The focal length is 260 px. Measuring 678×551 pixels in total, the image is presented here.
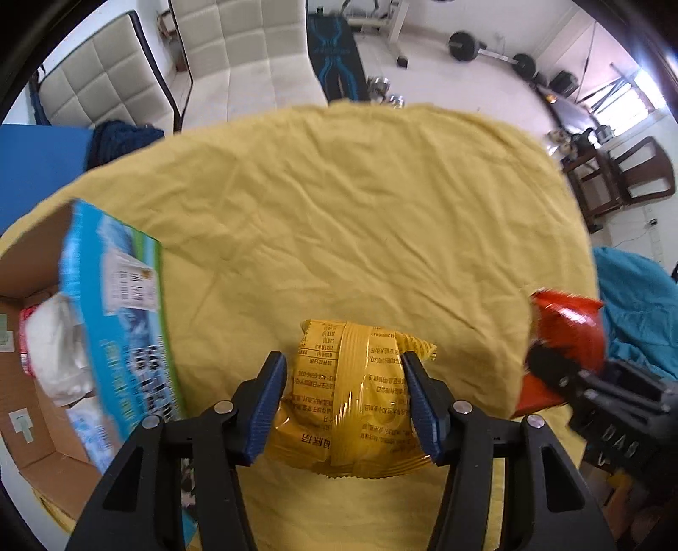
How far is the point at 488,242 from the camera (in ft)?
0.76

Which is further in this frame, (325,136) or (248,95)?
(248,95)

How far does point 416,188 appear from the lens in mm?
230

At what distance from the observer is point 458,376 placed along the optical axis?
8.15 inches

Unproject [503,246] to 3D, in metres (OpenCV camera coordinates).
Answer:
(0.171, -0.041, 0.234)

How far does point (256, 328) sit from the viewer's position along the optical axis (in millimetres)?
195

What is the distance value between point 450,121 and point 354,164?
156 millimetres

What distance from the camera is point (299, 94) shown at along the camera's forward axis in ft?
1.91

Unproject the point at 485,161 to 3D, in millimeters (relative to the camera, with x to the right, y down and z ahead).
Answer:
(170, -147, 248)

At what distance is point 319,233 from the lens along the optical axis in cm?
21.3

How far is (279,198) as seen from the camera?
0.21m

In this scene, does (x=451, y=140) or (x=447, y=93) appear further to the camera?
(x=447, y=93)

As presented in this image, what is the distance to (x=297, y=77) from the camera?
1.940ft

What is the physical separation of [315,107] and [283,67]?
63.6 centimetres

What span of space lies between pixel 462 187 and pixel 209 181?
254 mm

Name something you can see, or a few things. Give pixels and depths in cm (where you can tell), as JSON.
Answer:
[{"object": "yellow snack bag", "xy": [354, 407]}, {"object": "open cardboard box", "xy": [38, 424]}, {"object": "yellow cloth", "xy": [360, 220], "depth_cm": 21.8}]

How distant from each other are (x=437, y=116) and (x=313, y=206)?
203 millimetres

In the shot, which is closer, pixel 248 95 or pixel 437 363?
pixel 437 363
